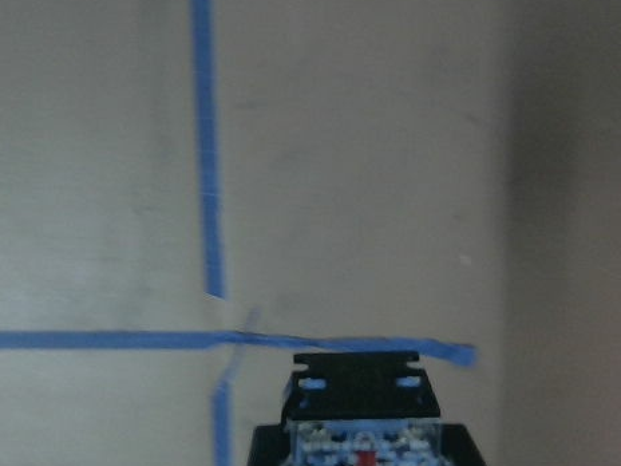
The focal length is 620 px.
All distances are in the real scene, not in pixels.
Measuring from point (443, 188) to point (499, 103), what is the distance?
0.153ft

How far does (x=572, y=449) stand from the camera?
32.3cm

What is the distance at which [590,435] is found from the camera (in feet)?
1.06

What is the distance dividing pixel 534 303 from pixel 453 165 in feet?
0.27

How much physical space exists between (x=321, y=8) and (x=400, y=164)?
0.08 meters

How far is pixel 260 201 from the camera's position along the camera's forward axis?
0.974ft

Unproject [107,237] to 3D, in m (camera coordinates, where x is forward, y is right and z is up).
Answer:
(0.299, -0.097, -0.002)

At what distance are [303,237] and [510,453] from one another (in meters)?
0.16

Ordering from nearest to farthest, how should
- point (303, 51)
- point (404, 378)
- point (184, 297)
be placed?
point (404, 378) → point (303, 51) → point (184, 297)

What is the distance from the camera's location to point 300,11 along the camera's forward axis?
0.924ft

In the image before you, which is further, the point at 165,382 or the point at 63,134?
the point at 165,382

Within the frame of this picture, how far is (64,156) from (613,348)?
0.29 m

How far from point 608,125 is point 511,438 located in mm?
164

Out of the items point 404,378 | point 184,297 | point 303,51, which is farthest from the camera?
point 184,297

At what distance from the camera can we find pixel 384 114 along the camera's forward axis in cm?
29.0

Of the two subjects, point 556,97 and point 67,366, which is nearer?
point 556,97

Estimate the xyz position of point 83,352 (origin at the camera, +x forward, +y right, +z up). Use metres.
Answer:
(0.310, -0.113, -0.060)

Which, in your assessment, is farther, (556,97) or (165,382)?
(165,382)

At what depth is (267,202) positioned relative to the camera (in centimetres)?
29.7

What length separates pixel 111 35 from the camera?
11.11 inches

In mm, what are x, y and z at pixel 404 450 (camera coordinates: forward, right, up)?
(134, 20, -47)

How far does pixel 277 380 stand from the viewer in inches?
12.35

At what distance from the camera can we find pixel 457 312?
1.012 feet
